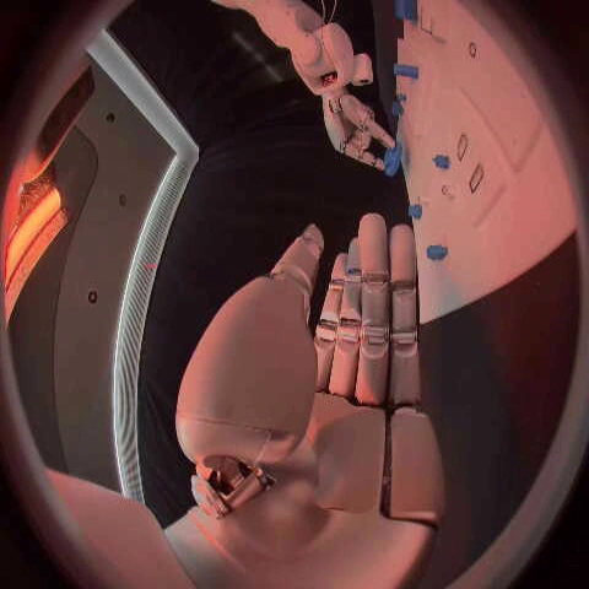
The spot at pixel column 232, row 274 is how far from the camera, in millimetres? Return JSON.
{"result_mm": 941}
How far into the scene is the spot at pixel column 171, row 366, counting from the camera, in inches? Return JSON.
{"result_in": 33.5}
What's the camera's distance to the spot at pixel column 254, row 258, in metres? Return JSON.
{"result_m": 0.943}
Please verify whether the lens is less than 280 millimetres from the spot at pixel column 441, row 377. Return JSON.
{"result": true}
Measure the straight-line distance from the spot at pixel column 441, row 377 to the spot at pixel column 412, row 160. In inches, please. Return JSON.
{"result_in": 11.7}
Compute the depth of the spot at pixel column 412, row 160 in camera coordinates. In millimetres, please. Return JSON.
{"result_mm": 231}
